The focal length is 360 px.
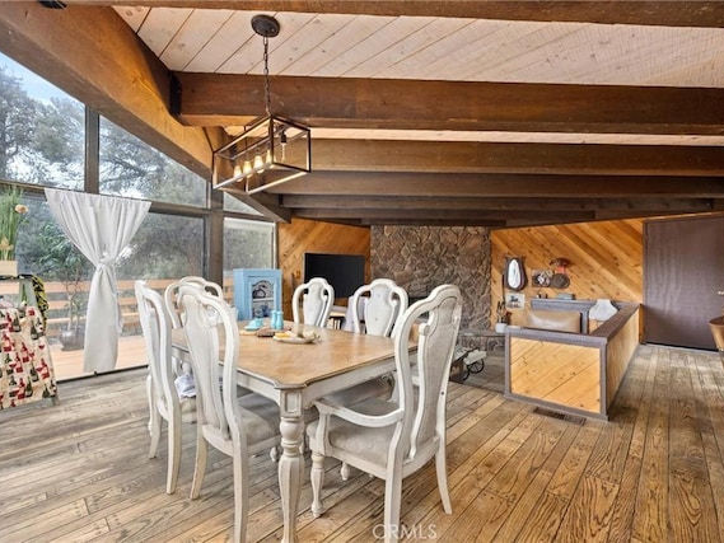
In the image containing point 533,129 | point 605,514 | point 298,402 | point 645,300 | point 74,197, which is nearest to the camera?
point 298,402

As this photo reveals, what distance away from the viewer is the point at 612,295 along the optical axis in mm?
6168

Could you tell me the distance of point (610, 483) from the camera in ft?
6.67

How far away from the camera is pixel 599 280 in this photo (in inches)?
247

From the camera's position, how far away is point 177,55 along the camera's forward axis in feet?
6.62

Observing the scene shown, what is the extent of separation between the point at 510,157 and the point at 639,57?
1.27 metres

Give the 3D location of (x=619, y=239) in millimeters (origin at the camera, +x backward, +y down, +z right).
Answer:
(-6110, -562, 4545)

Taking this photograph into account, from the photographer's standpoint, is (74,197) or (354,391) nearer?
(354,391)

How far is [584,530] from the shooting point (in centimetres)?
167

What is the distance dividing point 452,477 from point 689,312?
5.68 m

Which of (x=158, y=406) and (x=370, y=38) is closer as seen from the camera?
(x=370, y=38)

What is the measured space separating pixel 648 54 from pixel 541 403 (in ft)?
9.01

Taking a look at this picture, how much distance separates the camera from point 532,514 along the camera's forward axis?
1.79 metres

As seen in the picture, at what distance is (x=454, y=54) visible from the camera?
1864mm

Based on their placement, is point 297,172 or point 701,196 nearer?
point 297,172

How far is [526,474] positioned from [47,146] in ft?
16.1

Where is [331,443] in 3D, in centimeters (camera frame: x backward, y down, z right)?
(-172, 83, -14)

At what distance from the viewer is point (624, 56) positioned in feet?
5.92

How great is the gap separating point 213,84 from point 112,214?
2.51 meters

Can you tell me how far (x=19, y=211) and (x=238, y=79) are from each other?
7.98 ft

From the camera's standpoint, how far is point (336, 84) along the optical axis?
216cm

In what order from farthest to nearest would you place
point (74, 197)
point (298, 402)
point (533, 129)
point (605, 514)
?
point (74, 197) > point (533, 129) > point (605, 514) > point (298, 402)

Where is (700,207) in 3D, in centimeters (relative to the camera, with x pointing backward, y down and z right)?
(-501, -93, 495)
